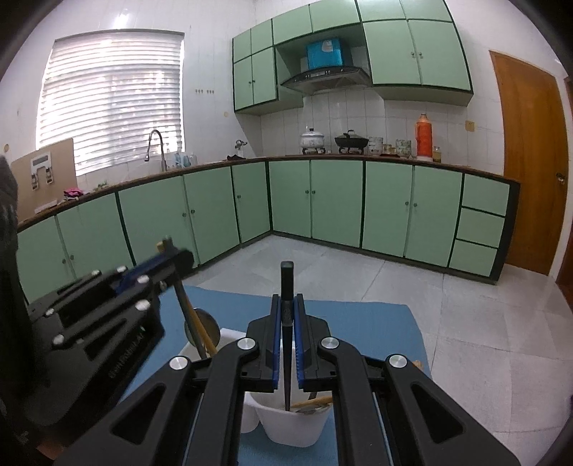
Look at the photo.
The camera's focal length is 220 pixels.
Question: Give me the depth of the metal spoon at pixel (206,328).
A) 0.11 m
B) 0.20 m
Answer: B) 0.20 m

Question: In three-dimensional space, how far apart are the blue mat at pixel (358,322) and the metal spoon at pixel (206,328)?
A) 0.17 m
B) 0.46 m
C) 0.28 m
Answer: C) 0.28 m

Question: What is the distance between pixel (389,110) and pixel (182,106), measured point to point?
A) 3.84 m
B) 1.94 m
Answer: B) 1.94 m

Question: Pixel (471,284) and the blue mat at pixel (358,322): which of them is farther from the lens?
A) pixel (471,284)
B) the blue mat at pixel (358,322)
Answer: A) pixel (471,284)

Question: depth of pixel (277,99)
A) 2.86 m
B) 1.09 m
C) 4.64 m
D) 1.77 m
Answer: D) 1.77 m

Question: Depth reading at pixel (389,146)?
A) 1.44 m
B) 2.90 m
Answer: A) 1.44 m

